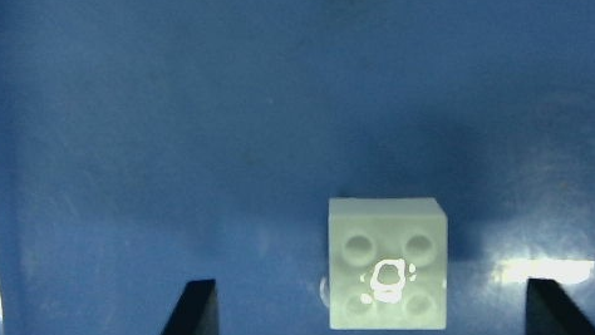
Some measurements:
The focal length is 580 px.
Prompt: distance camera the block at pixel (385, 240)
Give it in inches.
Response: Looks like 6.6 in.

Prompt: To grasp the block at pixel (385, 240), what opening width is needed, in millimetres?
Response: Best guess: 34 mm.

